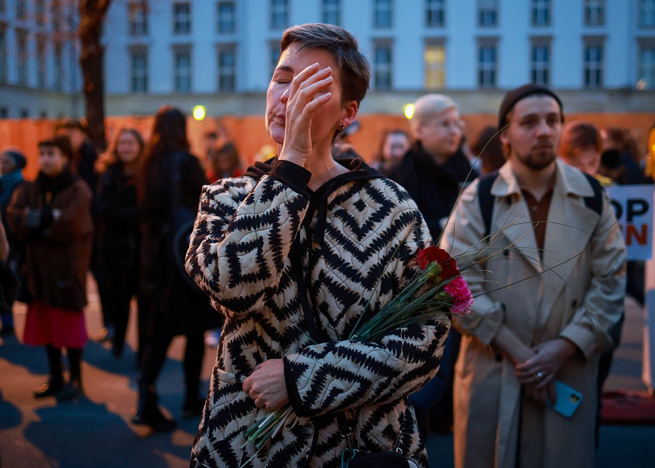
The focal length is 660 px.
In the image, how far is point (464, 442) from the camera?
114 inches

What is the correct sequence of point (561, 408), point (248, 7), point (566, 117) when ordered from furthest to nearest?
1. point (248, 7)
2. point (566, 117)
3. point (561, 408)

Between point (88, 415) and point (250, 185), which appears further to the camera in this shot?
point (88, 415)

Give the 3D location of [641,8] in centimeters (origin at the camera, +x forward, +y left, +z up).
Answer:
(3862, -1840, 1322)

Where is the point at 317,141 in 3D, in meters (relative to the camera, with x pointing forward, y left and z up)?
(1.93, 0.03, 0.27)

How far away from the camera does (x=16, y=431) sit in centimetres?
464

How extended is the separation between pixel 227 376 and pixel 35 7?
26781mm

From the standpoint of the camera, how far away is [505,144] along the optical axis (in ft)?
10.4

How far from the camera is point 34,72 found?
42.4 meters

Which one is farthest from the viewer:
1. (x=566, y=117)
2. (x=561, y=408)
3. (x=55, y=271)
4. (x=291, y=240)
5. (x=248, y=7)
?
(x=248, y=7)

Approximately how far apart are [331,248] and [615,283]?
1.67 meters

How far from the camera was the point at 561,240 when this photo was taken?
2867 mm

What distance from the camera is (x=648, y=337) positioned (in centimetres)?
503

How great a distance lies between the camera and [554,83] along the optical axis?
39031 millimetres

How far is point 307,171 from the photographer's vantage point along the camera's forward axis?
179cm

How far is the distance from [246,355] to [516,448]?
149 centimetres

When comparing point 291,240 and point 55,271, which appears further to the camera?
point 55,271

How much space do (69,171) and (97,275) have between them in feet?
6.69

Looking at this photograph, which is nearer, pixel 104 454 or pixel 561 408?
pixel 561 408

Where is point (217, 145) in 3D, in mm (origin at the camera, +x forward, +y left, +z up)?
(8453, 1412, 1135)

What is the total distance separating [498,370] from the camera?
113 inches

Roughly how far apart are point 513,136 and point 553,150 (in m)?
0.19

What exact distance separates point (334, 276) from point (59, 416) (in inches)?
153
